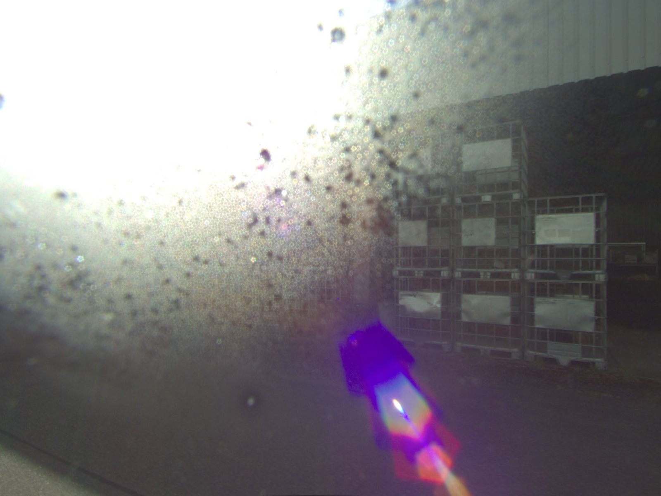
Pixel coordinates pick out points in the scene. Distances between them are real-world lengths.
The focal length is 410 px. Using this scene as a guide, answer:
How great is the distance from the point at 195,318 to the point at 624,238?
17.4 m

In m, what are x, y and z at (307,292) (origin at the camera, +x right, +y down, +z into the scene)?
(-0.55, 1.01, 9.65)

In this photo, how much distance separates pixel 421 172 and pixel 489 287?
2519 mm

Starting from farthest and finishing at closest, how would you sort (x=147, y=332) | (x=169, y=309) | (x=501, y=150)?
(x=169, y=309) > (x=147, y=332) > (x=501, y=150)

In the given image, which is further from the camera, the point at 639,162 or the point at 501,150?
the point at 639,162

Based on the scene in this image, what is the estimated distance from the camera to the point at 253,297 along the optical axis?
855cm

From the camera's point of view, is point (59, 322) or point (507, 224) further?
point (59, 322)

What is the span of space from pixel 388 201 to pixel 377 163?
1158cm

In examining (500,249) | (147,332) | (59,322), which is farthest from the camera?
(59,322)

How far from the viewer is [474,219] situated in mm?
7875

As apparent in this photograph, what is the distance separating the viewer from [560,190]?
1669 cm

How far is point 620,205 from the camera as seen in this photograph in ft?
57.4

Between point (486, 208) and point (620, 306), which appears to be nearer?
point (486, 208)

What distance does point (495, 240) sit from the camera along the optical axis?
6.28m

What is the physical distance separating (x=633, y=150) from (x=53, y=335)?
52.0 feet

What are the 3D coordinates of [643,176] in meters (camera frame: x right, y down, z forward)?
(10.82, -2.38, 14.62)

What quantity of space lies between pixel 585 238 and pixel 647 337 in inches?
178

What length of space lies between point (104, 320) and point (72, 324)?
2.30 feet

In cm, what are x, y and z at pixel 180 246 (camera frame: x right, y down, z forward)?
(-397, -4, 1055)

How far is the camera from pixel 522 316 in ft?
23.5

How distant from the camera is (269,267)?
943cm

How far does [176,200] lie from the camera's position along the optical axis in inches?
383

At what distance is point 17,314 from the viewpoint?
1065 centimetres
